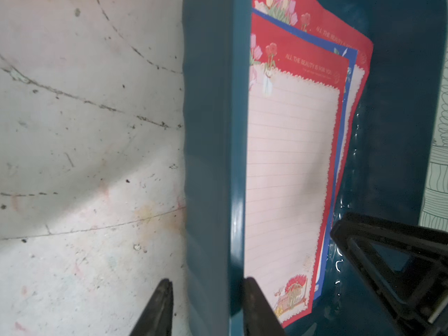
Operator: does the gripper's pointing line pass within 5 centimetres of the red-bordered stationery paper at (297, 74)
(yes/no)
Robot: no
Operator: tcp to the red-bordered stationery paper at (297, 74) along the approach axis, how far
[centimetres] No need to be exact. Answer in a sentence.
Robot: Measured along the approach axis, the fingertips are short of the red-bordered stationery paper at (297, 74) by 14 centimetres.
